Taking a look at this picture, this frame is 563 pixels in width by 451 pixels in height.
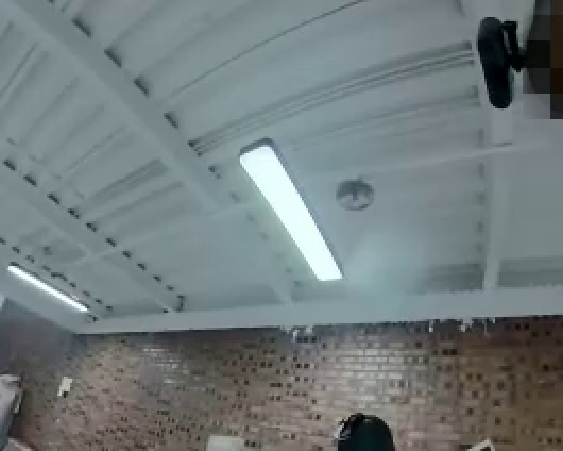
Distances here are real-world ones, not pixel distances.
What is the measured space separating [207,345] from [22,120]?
8.901ft

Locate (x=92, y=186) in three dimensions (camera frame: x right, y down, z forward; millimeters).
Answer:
(-1520, -409, 2434)

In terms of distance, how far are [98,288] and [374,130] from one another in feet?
12.460

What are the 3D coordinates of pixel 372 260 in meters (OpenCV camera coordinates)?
(0.789, 0.279, 2.924)

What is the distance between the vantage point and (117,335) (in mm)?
3863

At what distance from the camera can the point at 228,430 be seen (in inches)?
96.52

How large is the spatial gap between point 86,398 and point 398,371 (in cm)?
378.8

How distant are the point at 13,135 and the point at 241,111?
1.737m

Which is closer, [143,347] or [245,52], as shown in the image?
[245,52]

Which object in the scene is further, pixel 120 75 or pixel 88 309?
pixel 88 309

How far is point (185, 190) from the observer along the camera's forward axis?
8.136 ft

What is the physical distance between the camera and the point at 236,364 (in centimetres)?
290.2

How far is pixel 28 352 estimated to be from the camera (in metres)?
4.639

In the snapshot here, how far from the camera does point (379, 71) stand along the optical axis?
177.0 cm

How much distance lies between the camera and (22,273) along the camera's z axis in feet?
9.267

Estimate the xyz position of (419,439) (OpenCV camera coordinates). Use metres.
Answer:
(1.073, 1.376, 2.002)

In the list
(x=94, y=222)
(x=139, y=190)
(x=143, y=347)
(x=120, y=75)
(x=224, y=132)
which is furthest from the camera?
(x=143, y=347)

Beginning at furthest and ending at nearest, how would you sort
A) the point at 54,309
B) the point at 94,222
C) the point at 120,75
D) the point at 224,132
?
the point at 54,309, the point at 94,222, the point at 224,132, the point at 120,75

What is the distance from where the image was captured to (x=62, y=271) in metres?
3.604

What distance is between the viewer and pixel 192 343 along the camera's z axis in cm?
327.4

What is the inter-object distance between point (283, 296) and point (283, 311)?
0.151m

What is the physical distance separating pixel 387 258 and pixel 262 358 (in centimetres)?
140.9

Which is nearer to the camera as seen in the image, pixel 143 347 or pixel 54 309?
pixel 143 347
